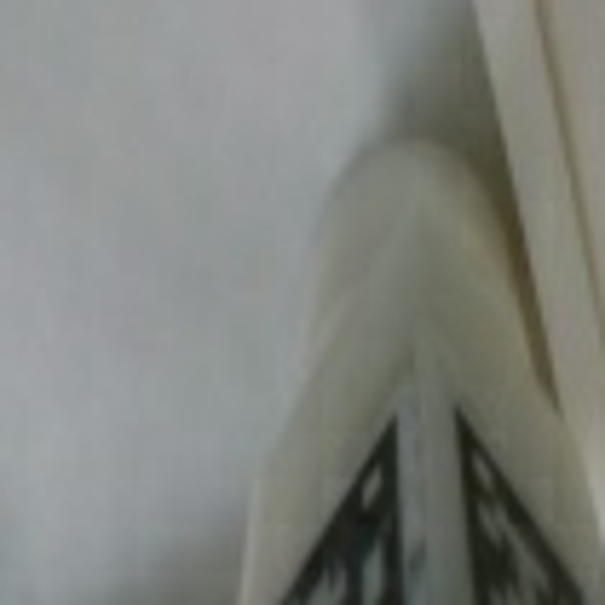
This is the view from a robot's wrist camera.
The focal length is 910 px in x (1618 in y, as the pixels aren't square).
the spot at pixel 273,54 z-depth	0.134 meters.
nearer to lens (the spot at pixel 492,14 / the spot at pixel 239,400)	The spot at pixel 492,14.
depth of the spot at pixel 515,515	0.087 meters.
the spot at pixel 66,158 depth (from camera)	0.140 meters.
